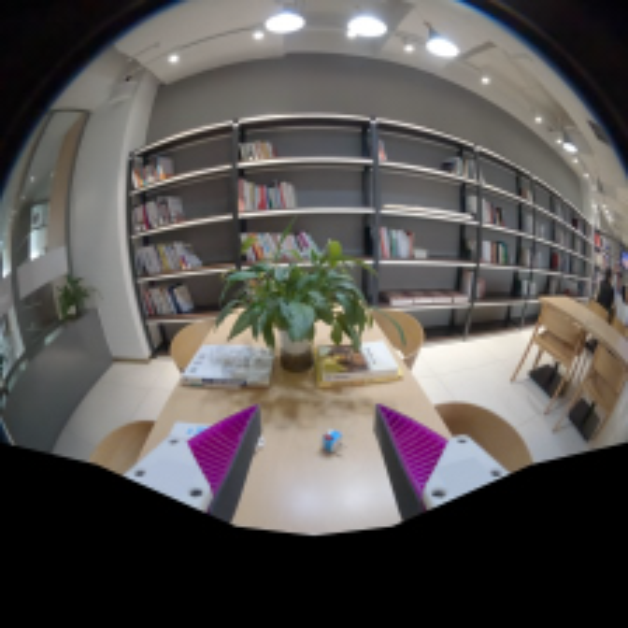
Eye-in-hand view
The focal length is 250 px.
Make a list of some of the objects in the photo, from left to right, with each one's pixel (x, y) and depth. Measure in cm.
wooden chair: [186, 340], 97.9 cm
white book: [214, 365], 66.1 cm
wooden table: [290, 486], 35.2 cm
small blue toy: [332, 438], 42.1 cm
yellow book: [374, 363], 64.7 cm
wooden chair: [410, 346], 99.7 cm
wooden chair: [480, 424], 48.2 cm

